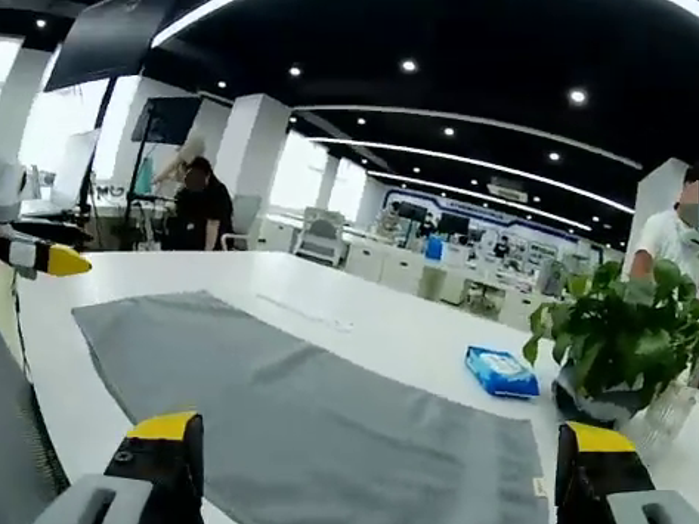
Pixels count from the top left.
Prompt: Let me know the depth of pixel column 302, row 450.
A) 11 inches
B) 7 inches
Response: A)

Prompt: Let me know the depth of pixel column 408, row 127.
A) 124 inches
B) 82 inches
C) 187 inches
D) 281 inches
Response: C)

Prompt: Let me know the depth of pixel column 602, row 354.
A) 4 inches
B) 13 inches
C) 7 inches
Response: B)

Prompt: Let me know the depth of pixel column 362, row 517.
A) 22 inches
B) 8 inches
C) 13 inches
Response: B)

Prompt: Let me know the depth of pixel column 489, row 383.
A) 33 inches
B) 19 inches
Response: B)

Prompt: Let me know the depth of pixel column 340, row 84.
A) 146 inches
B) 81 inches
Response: A)

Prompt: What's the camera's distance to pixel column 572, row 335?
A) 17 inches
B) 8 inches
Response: A)

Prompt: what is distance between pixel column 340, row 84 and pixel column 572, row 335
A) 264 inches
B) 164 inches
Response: B)

